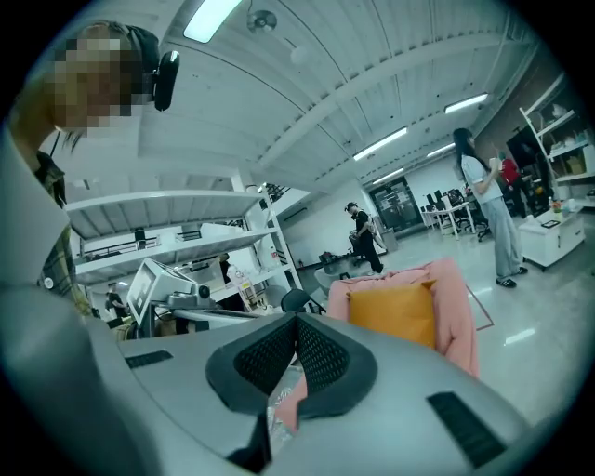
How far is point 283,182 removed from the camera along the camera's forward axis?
9.694ft

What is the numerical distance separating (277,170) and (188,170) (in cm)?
175.4

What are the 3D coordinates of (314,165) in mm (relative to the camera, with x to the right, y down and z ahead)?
(418, -1874, 3125)

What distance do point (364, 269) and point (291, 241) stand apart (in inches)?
115.81

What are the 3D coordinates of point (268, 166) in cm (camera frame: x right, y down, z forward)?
(-54.5, -141.4, 240.7)

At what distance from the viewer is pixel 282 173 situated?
112.83 inches

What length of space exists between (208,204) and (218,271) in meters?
0.679

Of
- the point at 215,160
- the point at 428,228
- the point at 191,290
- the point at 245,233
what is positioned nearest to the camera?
the point at 191,290

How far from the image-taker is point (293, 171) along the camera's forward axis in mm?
3089

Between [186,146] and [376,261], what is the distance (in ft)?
12.235

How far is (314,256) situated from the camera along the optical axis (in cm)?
521.1

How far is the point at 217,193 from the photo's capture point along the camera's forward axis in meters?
1.118

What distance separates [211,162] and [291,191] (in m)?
3.036

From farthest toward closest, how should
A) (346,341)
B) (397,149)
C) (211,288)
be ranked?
(397,149) > (211,288) > (346,341)

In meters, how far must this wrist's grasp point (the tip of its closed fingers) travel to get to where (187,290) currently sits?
0.141

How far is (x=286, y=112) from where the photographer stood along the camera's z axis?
4.884 feet

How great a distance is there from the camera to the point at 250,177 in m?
2.043

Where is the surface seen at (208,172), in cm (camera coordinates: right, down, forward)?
(-127.9, -101.2, 170.5)

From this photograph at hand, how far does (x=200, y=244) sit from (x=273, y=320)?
1.069m

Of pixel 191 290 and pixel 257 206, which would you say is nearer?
pixel 191 290

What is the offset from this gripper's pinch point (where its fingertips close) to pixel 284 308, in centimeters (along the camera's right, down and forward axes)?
(-9.2, 47.3, 95.4)

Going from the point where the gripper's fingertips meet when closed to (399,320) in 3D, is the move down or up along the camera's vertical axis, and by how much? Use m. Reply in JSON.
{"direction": "down", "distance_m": 0.225}

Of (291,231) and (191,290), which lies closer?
(191,290)

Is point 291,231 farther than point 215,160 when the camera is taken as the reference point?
Yes

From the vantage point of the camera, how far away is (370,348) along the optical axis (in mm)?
52

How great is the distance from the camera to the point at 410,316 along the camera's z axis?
38.1 cm

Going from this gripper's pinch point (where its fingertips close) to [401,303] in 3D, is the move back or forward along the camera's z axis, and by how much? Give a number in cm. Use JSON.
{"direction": "forward", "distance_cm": 32.4}
